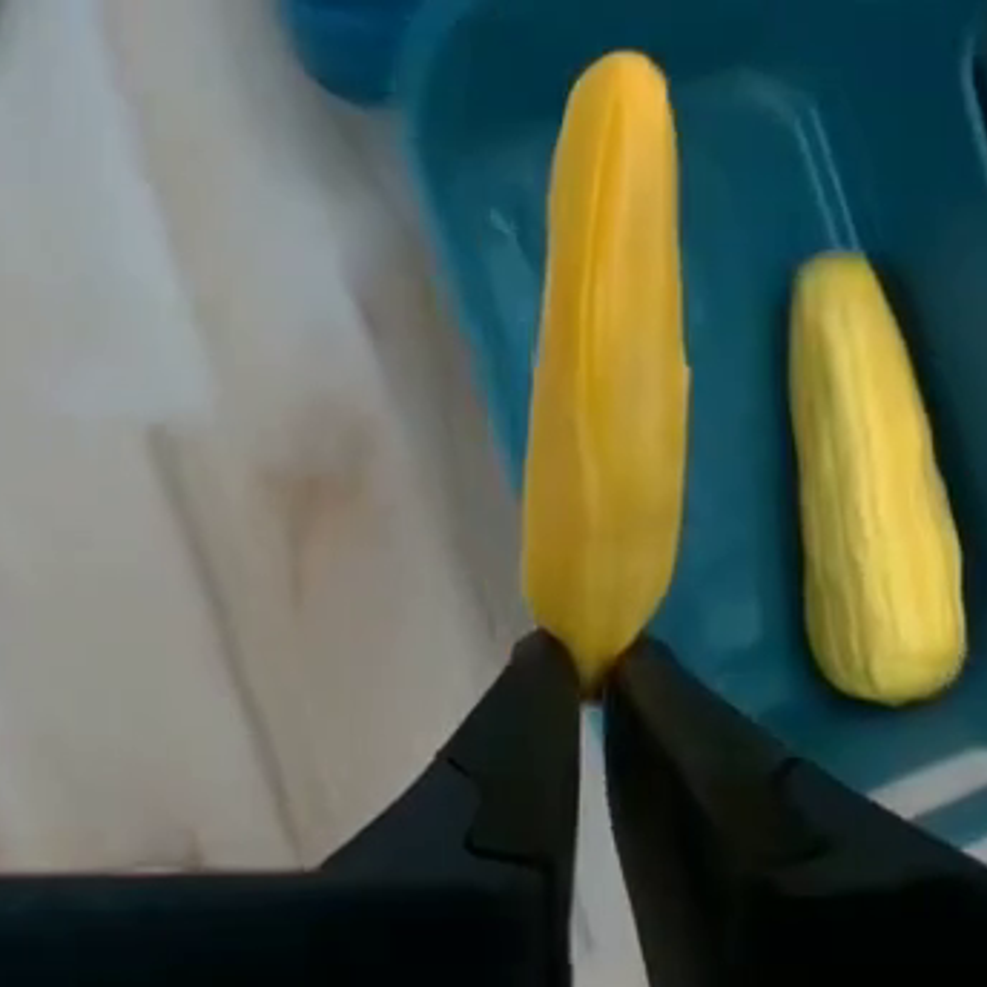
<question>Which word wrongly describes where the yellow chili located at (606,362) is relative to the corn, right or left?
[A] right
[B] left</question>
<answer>A</answer>
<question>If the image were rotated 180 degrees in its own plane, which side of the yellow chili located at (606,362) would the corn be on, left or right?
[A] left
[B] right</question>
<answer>A</answer>
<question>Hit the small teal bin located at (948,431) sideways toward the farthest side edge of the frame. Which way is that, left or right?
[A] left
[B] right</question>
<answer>A</answer>
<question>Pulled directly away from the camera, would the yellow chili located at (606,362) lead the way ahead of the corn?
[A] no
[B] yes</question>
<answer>A</answer>
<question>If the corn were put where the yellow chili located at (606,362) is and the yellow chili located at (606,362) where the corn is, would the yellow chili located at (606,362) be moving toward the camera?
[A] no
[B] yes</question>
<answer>A</answer>
